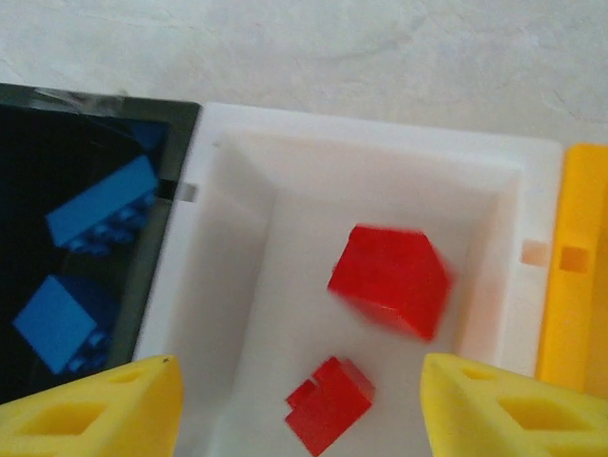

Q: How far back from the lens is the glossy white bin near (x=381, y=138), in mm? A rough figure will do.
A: 139
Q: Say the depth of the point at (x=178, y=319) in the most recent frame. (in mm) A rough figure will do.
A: 144
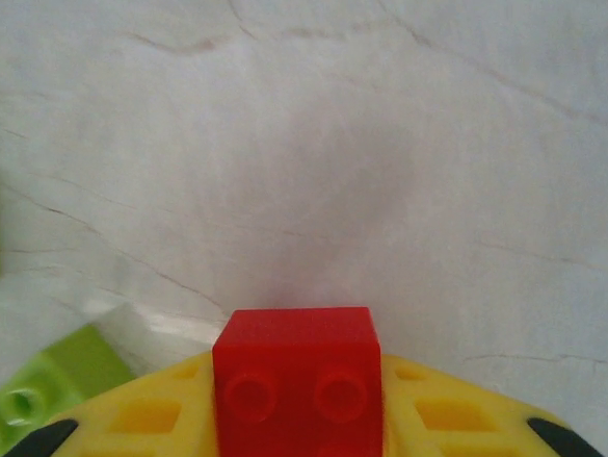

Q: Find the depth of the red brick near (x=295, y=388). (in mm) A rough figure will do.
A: 77
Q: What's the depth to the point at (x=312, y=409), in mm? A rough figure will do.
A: 77
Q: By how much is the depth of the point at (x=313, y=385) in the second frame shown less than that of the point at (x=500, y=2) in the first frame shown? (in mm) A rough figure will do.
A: 139
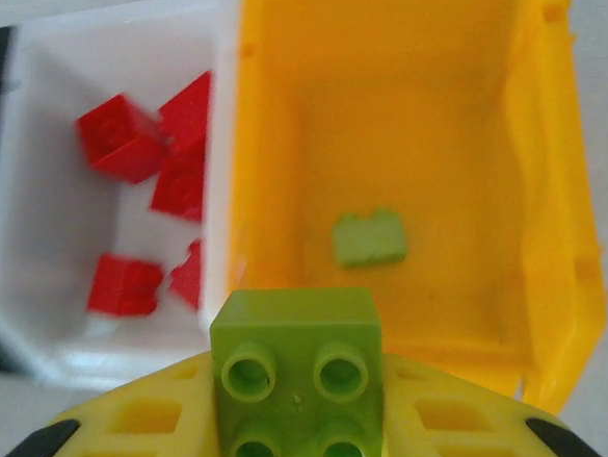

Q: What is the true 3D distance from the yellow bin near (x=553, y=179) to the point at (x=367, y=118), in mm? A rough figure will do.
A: 114
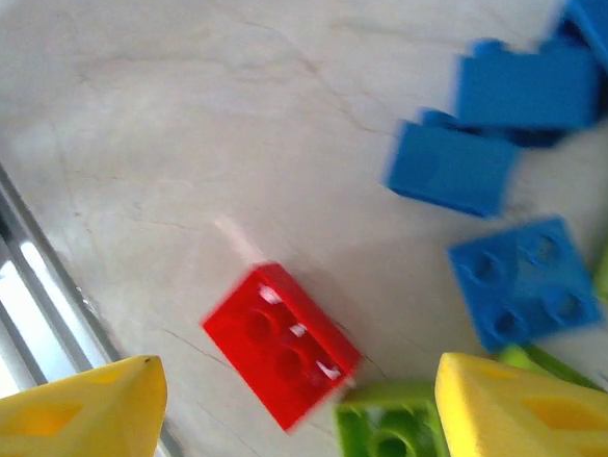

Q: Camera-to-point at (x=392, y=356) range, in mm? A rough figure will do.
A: 146
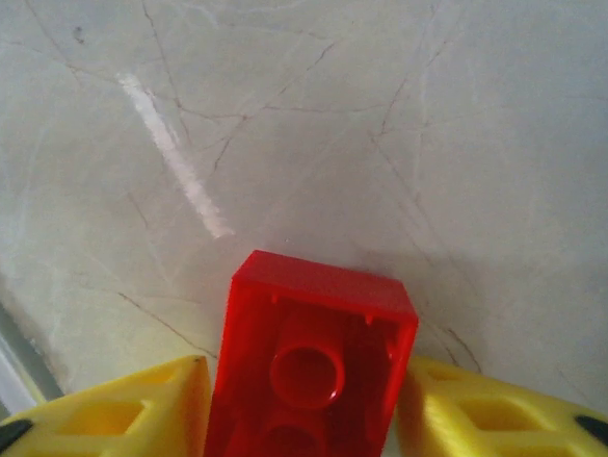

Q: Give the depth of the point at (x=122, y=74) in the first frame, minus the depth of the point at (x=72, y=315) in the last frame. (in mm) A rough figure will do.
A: 164
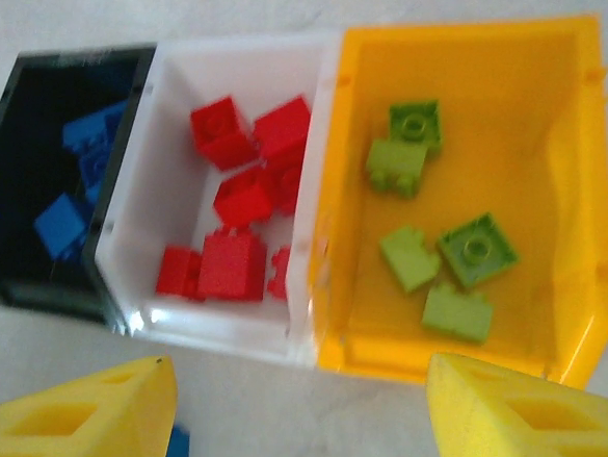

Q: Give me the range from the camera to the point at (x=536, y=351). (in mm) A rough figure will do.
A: 205
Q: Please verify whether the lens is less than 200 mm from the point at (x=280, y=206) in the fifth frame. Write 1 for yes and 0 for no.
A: 1
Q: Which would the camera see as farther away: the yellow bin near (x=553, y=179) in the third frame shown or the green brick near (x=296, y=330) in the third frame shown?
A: yellow bin
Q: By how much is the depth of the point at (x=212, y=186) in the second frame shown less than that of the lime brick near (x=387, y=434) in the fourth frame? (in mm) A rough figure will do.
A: 23
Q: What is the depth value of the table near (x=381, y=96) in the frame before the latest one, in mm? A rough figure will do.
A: 82
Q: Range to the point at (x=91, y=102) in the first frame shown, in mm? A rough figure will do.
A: 164
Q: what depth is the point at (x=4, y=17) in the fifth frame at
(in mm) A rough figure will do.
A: 84
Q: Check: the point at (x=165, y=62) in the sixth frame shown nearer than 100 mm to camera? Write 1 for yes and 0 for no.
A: 0
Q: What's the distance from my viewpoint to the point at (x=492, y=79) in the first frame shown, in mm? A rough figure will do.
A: 210
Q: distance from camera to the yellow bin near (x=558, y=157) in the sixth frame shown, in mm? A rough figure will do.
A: 202
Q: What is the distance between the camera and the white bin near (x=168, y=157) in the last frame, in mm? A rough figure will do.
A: 258
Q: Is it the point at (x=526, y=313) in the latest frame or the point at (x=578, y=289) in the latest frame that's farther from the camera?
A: point at (x=526, y=313) in the latest frame
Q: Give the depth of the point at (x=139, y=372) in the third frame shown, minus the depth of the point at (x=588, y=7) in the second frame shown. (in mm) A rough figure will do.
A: 109
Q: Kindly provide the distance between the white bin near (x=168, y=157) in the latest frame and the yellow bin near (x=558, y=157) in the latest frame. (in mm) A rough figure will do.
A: 220
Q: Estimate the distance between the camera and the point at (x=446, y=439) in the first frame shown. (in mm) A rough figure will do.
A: 81
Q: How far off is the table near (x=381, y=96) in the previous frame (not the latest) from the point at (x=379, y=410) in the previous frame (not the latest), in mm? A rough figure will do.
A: 60
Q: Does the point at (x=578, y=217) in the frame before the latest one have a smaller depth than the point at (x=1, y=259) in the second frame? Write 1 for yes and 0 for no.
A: 1
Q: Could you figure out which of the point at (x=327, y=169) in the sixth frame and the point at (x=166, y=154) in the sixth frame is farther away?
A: point at (x=166, y=154) in the sixth frame
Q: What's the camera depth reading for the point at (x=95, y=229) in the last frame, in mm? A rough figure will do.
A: 225
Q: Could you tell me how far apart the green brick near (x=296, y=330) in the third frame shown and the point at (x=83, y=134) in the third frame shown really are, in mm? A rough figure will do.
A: 200
